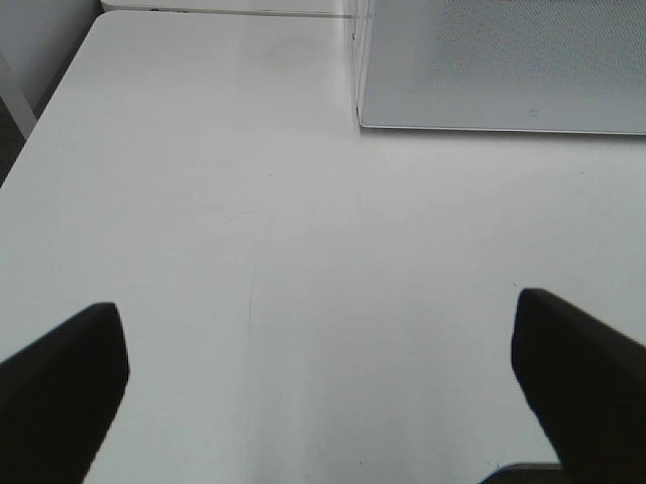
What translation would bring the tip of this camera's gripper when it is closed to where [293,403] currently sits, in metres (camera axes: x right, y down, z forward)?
(-0.019, 0.092, 0.214)

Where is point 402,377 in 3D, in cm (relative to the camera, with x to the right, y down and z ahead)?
(5.7, 11.0, 34.9)

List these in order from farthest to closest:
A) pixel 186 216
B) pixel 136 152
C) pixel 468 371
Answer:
1. pixel 136 152
2. pixel 186 216
3. pixel 468 371

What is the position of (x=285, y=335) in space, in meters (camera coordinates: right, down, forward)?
(-0.027, 0.085, 0.368)

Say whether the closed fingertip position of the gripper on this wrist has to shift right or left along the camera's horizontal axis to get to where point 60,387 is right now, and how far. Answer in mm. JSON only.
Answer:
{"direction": "left", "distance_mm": 48}

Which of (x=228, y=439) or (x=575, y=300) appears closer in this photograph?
(x=228, y=439)

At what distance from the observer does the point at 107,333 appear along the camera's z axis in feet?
0.366

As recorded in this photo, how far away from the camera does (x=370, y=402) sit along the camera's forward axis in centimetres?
33.7

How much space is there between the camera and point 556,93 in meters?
0.476

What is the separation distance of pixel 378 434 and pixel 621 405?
26.3 centimetres

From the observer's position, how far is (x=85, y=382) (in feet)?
0.335

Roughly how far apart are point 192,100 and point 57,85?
195 millimetres

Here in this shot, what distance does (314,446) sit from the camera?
1.040 feet

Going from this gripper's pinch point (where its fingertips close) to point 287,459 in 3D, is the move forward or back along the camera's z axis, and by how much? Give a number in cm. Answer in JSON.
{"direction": "forward", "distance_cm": 19.1}

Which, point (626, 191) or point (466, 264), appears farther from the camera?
point (626, 191)

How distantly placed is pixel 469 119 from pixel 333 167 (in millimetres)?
146

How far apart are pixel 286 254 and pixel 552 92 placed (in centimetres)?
29.5

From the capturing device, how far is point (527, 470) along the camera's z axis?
0.311 m

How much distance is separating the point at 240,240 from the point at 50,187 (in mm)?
190

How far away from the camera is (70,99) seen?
1.810 ft

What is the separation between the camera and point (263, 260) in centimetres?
41.3

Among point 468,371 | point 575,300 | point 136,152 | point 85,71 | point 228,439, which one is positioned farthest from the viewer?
point 85,71

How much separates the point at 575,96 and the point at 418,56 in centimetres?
16.2

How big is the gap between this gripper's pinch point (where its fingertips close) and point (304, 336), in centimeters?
25.3

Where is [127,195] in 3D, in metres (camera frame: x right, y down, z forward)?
(-0.177, -0.023, 0.459)

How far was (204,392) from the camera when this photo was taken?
13.34 inches

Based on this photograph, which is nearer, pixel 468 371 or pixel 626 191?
pixel 468 371
